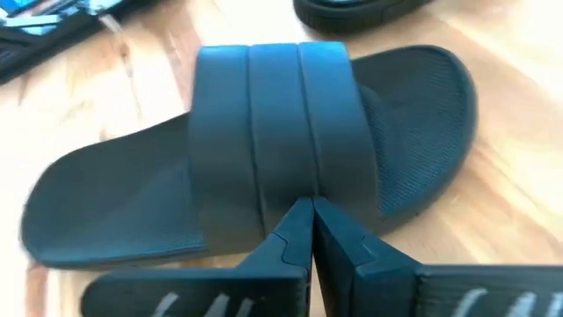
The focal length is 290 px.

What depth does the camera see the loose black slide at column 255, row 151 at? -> approx. 114 millimetres
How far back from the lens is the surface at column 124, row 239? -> approx. 151 millimetres
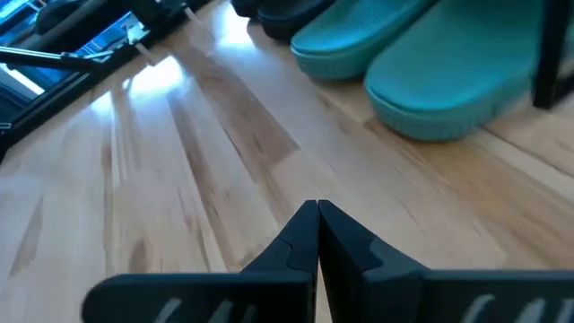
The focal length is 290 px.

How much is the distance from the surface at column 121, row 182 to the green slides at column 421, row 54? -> approx. 298 millimetres
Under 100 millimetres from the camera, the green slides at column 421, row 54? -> no
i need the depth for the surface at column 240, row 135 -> approx. 261 millimetres
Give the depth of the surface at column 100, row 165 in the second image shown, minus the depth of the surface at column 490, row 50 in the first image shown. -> 172 millimetres
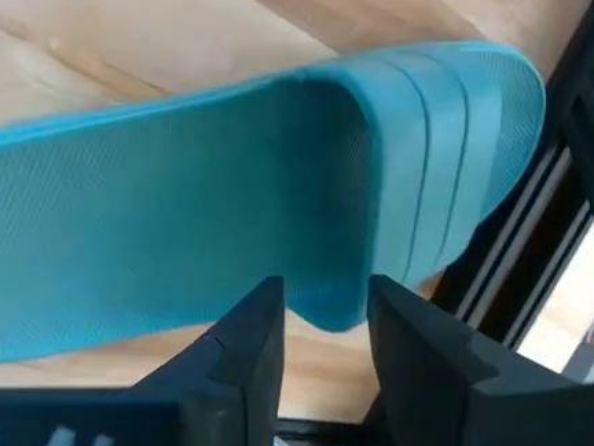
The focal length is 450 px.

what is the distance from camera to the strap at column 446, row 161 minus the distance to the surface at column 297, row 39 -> approx. -30 millimetres
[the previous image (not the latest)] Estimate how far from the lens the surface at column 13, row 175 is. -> approx. 437 millimetres
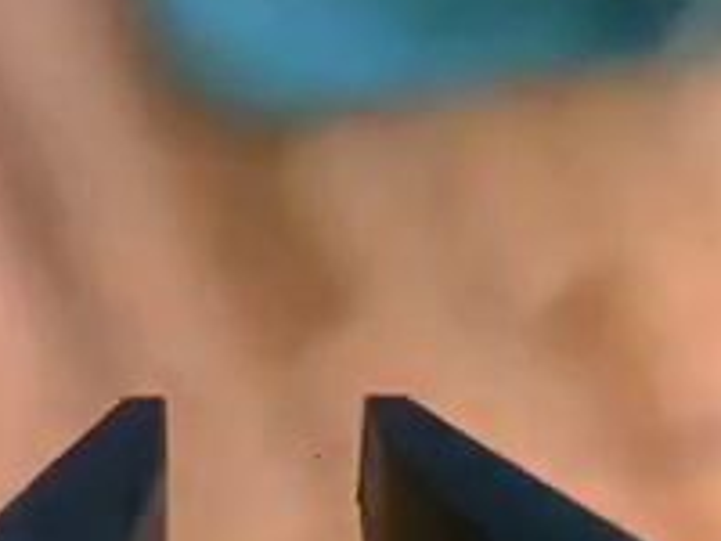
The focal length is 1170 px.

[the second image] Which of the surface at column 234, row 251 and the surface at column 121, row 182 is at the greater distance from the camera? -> the surface at column 121, row 182
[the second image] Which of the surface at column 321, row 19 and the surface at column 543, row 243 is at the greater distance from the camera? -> the surface at column 321, row 19
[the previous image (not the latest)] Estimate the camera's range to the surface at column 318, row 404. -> approx. 267 millimetres
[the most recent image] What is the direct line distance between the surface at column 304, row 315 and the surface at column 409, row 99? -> approx. 74 millimetres
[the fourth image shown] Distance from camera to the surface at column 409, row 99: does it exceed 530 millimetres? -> no
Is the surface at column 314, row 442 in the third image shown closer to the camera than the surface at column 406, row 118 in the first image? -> no
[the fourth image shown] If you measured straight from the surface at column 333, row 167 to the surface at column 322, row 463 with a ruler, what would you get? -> approx. 84 millimetres
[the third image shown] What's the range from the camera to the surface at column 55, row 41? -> approx. 144 millimetres
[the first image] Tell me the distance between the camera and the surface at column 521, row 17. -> approx. 174 millimetres
